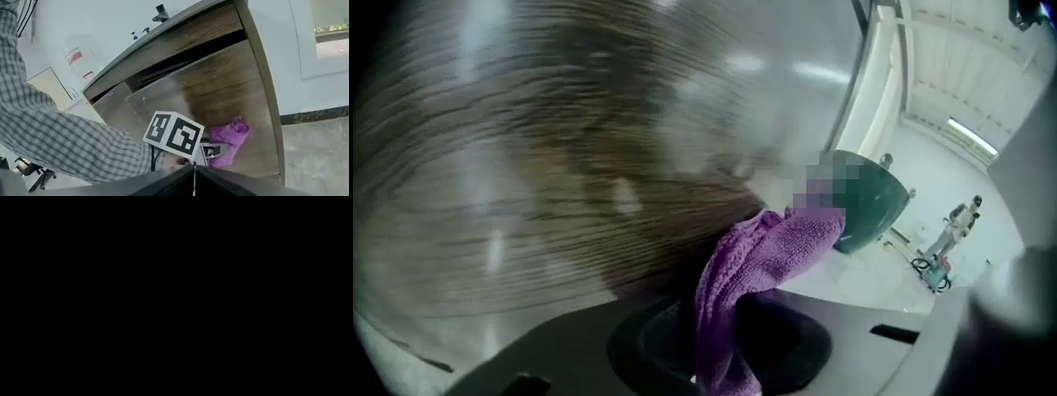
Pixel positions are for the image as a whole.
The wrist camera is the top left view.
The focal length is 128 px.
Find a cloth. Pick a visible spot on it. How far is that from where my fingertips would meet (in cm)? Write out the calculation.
Where the fingertips would meet: at (184, 162), depth ~ 10.7 cm
Cloth: at (228, 137), depth ~ 29.4 cm
Forward = object depth - fingertip depth = 29.4 - 10.7 = 18.7 cm
Right of the fingertips ~ 9.2 cm
Down from the fingertips ~ 3.3 cm
Distance = sqrt(forward**2 + right**2 + down**2) = sqrt(18.7**2 + 9.2**2 + 3.3**2) = 21.1 cm
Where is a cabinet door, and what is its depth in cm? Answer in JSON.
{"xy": [217, 84], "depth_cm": 27.5}
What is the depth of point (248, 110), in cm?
28.6
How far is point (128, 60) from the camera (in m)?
0.332
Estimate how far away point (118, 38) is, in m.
0.883
